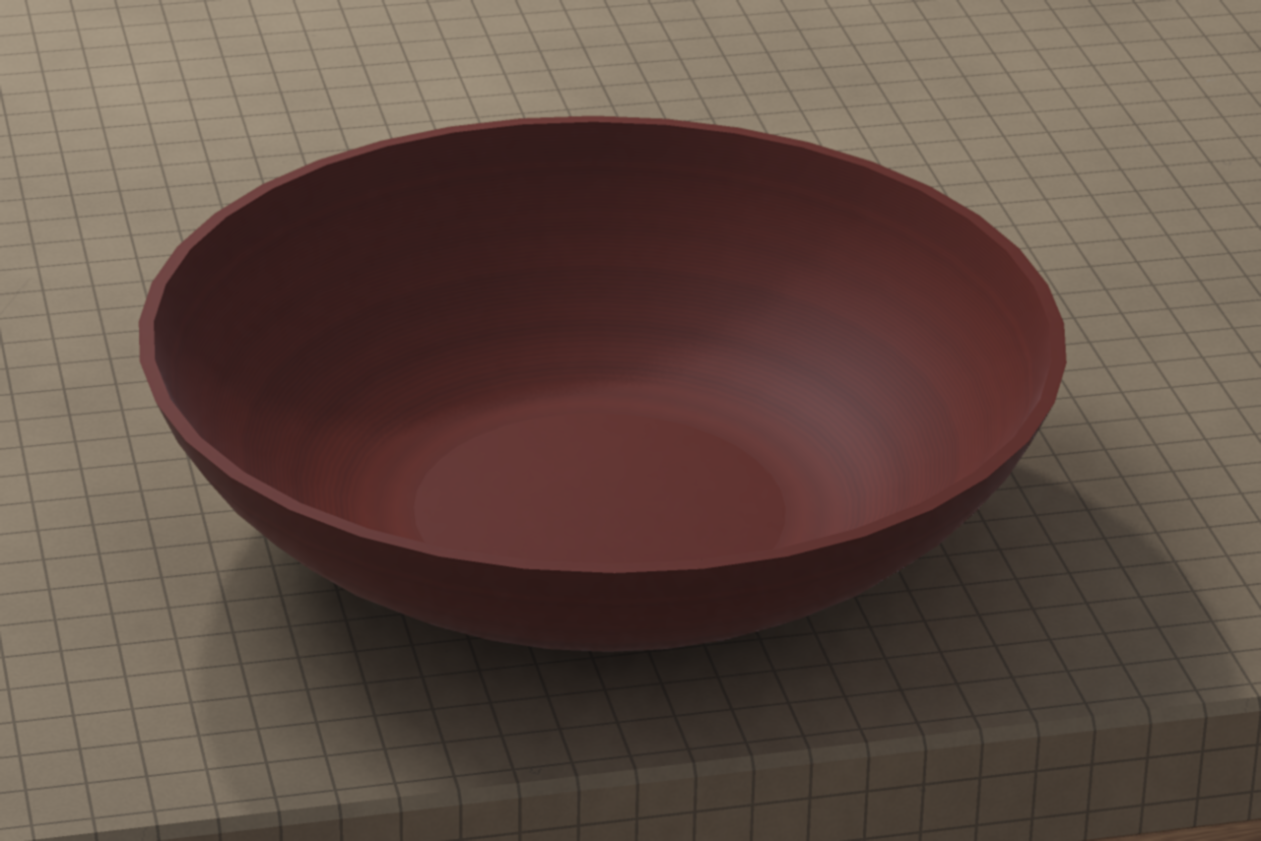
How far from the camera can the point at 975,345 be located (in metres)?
0.860

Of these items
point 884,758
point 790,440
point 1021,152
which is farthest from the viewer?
point 1021,152

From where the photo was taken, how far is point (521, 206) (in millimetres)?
907

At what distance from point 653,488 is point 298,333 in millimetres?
83

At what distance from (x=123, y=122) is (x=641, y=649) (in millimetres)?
276

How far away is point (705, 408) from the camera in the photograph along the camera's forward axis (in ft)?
2.911

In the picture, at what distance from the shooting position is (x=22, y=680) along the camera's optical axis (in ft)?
2.633

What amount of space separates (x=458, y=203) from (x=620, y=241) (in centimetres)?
3.6

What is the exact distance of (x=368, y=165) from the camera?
0.894m

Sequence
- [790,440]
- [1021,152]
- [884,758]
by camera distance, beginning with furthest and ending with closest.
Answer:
[1021,152]
[790,440]
[884,758]

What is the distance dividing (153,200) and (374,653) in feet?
0.652

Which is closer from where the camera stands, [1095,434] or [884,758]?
[884,758]

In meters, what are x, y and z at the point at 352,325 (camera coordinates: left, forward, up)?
(0.059, 0.885, 0.020)

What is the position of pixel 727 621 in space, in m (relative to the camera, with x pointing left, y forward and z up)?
(-0.018, 0.774, -0.037)

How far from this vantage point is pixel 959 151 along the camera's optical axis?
3.294 ft

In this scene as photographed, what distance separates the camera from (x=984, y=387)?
851 millimetres

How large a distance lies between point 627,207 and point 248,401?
105 mm

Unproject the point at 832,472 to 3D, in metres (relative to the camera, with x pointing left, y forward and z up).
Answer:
(-0.042, 0.865, -0.011)

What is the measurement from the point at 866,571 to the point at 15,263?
0.258 metres

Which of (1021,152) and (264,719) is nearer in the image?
(264,719)

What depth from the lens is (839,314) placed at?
0.890m

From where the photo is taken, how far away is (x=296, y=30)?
41.58 inches
